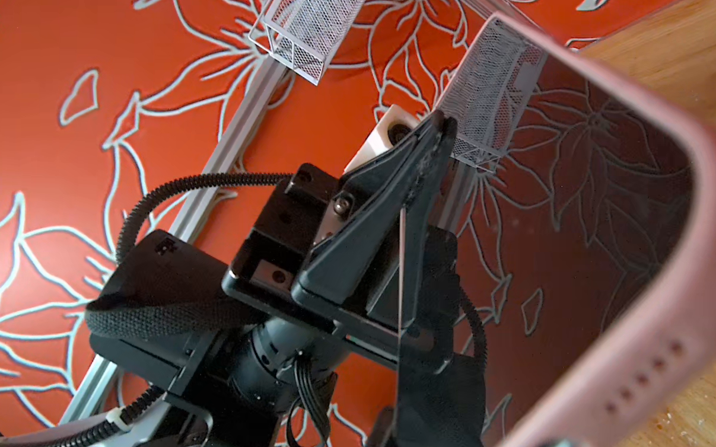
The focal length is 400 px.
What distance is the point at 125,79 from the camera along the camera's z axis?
2.123 ft

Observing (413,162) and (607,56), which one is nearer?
(413,162)

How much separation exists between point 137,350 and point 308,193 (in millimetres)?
123

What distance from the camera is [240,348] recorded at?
0.24 m

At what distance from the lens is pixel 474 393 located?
0.07 m

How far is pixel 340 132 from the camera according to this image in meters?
0.69

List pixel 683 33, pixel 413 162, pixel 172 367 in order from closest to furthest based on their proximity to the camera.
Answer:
pixel 413 162 < pixel 172 367 < pixel 683 33

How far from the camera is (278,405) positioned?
0.791ft

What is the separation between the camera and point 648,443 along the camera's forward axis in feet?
0.86

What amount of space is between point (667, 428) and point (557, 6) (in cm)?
60.5

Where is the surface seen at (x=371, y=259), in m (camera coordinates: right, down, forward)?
(0.007, 0.013, 0.161)

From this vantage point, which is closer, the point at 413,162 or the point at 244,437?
the point at 413,162

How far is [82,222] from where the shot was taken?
2.156 feet

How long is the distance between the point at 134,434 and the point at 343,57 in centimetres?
56.7

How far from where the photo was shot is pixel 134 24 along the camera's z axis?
64.2 cm

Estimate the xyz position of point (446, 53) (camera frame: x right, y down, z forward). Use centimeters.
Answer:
(16.5, -29.4, 69.9)

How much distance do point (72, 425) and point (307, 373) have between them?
7.96 inches

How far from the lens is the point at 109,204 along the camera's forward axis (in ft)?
2.16

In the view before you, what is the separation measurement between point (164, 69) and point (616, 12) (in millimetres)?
696

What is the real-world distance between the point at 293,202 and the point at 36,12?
65.2 cm

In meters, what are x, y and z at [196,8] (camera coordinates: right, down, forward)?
(-0.242, -0.313, 0.648)

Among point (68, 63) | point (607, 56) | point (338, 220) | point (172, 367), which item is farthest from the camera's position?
point (68, 63)
